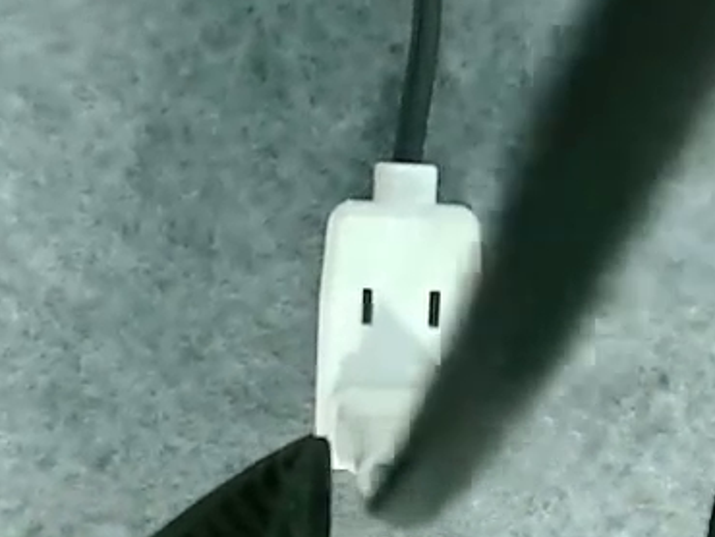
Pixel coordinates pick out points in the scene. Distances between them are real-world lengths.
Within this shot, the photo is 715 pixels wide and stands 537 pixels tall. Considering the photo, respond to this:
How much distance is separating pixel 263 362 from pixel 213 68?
5.8 centimetres

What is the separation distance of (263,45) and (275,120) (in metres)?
0.01

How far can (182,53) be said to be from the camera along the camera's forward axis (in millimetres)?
170

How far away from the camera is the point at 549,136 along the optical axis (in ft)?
0.54

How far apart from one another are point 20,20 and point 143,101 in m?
0.03

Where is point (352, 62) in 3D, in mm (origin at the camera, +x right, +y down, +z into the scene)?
(-1, -39, 168)

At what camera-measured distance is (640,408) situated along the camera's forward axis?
167 mm

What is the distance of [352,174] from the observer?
17.0 cm

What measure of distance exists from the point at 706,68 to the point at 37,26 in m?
0.13

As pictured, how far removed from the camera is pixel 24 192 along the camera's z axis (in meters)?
0.17

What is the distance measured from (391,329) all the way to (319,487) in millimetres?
39

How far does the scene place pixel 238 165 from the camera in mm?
172

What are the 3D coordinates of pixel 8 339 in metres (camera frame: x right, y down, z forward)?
(-0.069, 0.014, 0.178)

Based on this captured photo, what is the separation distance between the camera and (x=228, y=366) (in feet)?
0.57

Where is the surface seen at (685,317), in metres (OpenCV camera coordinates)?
(0.063, 0.010, 0.165)

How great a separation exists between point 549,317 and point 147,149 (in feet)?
0.28

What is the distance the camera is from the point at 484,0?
0.17 m

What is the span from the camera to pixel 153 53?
17.1cm
